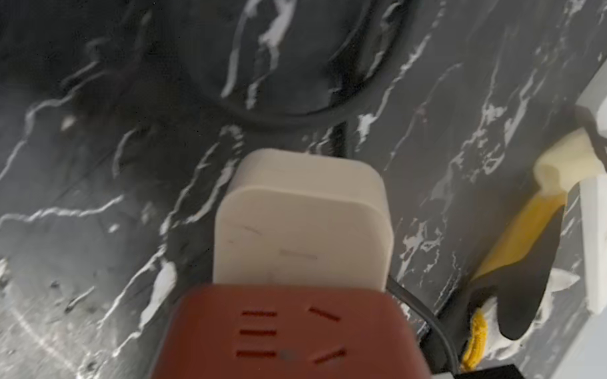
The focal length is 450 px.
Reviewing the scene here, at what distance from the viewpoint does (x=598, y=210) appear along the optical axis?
16.96 inches

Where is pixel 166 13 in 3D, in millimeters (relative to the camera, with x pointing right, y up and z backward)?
(-40, 48, -131)

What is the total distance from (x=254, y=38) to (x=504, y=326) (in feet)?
0.979

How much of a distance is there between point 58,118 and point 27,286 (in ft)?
0.167

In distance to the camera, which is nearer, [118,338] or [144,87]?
[144,87]

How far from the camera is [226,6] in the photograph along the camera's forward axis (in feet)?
0.464

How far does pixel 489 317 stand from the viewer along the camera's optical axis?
13.36 inches

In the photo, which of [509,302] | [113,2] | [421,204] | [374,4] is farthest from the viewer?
[509,302]

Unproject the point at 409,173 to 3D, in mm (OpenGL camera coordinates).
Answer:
(56, 8, -239)

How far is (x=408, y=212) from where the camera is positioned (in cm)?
25.3

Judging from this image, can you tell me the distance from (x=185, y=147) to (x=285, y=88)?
4.3 cm

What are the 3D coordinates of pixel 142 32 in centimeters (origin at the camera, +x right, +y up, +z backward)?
(-4.7, 4.2, -12.9)

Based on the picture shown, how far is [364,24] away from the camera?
0.178 m

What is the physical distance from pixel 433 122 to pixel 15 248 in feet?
0.629

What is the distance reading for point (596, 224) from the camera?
449 millimetres

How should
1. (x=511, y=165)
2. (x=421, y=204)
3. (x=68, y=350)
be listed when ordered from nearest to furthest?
(x=68, y=350) → (x=421, y=204) → (x=511, y=165)

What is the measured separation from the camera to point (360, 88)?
0.604 feet

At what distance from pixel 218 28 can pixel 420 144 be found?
130mm

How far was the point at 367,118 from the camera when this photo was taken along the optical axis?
7.95 inches

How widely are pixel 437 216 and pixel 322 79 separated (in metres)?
0.135

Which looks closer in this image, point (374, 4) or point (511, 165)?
point (374, 4)

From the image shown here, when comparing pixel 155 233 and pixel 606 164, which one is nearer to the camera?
pixel 155 233

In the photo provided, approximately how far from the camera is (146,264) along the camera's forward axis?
159 millimetres
